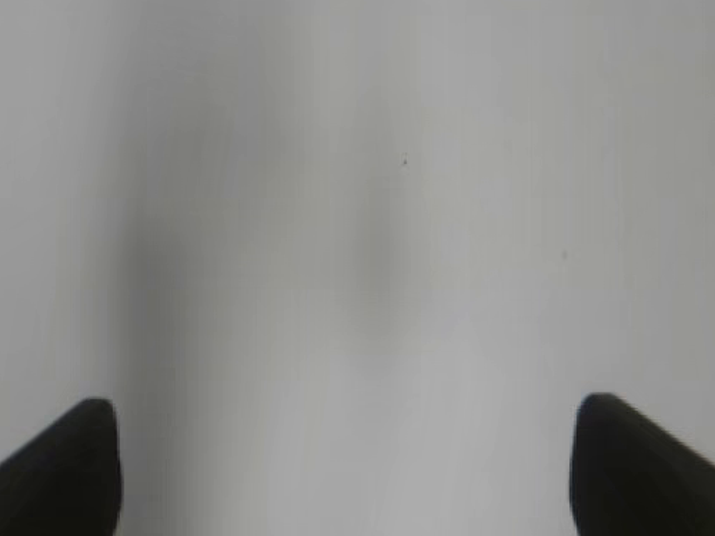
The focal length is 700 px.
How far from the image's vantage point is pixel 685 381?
0.904 ft

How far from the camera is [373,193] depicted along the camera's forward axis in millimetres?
290

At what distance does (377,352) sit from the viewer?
0.928 feet

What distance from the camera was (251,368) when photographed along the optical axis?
28.8 cm

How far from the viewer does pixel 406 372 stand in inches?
11.05

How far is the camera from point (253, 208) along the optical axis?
11.62 inches

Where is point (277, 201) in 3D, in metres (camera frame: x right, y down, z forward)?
(-0.034, -0.028, 0.294)

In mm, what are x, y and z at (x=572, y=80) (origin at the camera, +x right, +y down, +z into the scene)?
(87, -76, 287)

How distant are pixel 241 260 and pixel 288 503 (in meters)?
0.10

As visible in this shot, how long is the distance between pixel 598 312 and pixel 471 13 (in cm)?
13.3

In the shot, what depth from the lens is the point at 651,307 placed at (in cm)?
28.0

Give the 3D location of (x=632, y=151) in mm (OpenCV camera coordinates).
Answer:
(110, -47, 285)

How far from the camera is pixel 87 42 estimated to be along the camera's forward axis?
0.31m

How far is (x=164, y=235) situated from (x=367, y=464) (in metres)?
0.13

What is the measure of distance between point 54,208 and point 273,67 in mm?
114

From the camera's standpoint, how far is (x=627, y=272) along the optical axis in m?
0.28

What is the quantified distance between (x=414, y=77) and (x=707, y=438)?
0.18 metres

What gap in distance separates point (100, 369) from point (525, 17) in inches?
9.09
